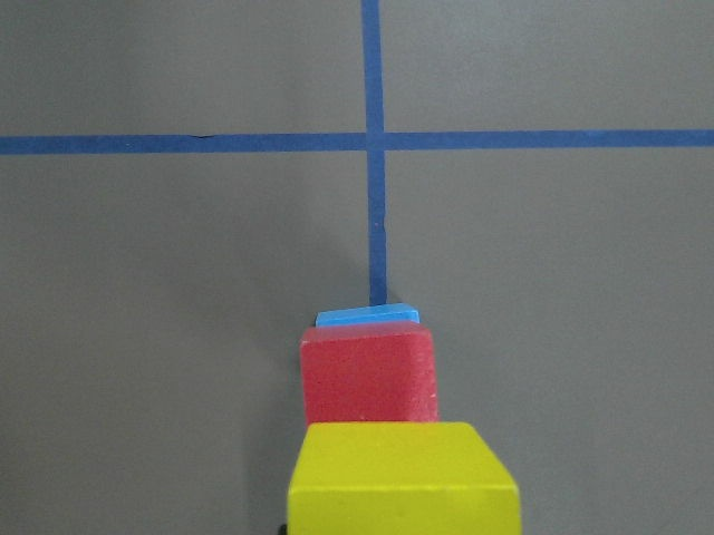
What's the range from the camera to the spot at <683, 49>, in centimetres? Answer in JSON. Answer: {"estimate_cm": 30.0}
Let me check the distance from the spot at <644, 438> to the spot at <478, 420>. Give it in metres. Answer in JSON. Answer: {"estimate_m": 0.100}
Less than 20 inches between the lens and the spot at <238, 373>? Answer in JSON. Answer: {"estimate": true}
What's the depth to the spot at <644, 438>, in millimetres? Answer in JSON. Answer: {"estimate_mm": 304}
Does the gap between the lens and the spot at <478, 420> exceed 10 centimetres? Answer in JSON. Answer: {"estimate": true}
